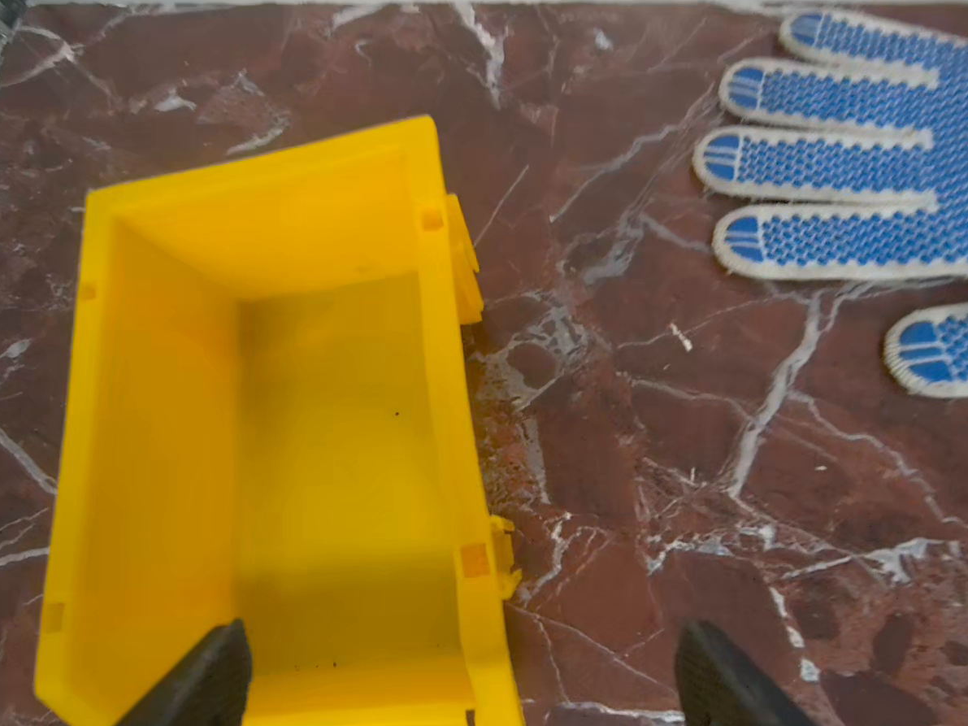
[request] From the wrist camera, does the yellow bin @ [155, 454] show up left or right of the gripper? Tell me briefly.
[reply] The yellow bin is positioned to the gripper's left.
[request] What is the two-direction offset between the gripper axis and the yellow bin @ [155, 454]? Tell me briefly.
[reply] The gripper should go 105 mm left and 28 mm down.
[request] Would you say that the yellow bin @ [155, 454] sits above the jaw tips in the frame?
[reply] Yes.
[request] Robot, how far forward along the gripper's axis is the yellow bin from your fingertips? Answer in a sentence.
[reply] The approach-axis offset between the TCP and the yellow bin is 90 mm.
